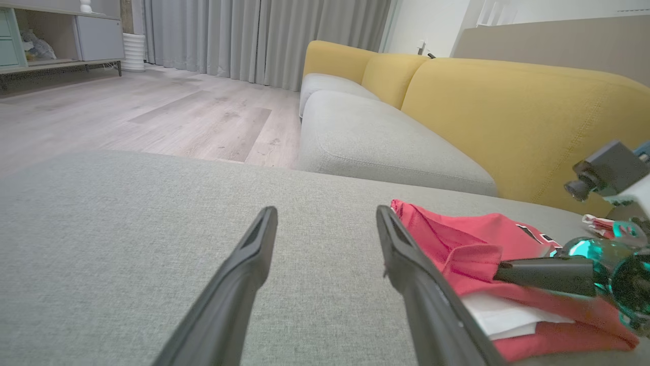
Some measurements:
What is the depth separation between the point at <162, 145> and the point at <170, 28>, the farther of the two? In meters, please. 1.731
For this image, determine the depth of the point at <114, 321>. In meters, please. 0.149
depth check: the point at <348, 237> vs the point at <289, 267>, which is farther point at <348, 237>
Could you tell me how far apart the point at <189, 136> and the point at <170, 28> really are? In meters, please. 2.580
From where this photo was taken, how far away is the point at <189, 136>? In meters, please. 1.345
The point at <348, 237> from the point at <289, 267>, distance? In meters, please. 0.075
